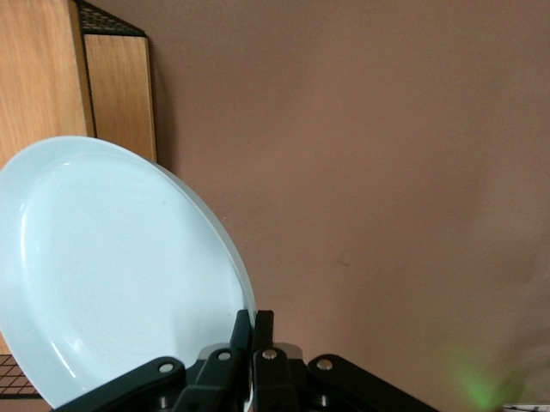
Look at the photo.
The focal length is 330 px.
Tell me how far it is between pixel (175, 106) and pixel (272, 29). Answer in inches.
5.5 inches
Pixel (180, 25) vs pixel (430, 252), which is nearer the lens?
Pixel (180, 25)
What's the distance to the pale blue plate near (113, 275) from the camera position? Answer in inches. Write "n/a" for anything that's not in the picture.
6.8 inches
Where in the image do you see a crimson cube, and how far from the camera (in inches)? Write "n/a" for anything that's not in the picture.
n/a
